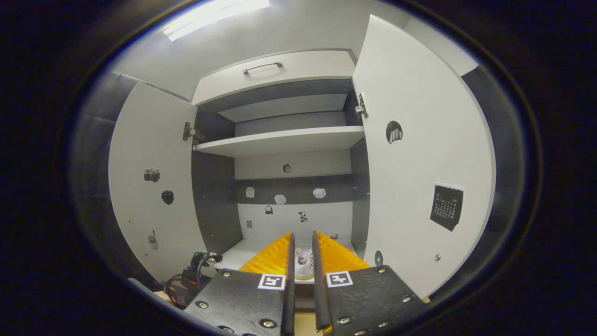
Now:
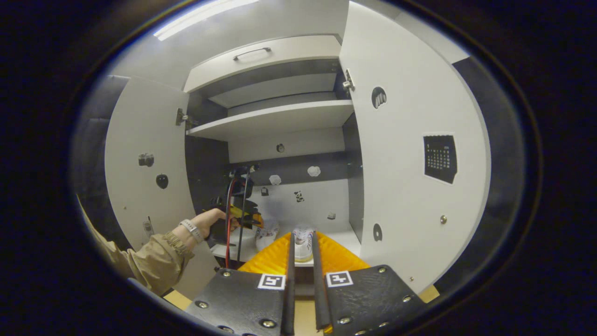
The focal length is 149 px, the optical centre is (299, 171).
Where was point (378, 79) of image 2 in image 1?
[394, 112]
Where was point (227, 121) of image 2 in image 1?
[235, 141]
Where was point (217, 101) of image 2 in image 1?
[226, 115]
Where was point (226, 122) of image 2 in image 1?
[235, 142]
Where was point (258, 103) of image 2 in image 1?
[266, 120]
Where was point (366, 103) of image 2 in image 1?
[379, 135]
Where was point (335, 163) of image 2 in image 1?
[341, 186]
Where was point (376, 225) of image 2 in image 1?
[378, 251]
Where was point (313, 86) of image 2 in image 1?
[323, 106]
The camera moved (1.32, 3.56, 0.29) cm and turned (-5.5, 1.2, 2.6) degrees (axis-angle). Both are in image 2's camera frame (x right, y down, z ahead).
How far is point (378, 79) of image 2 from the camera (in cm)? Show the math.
In image 1: (394, 112)
Lens distortion: too large to triangulate
Depth ≈ 14.8 cm
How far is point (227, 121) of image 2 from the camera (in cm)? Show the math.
In image 1: (235, 141)
Lens distortion: too large to triangulate
Depth ≈ 34.4 cm
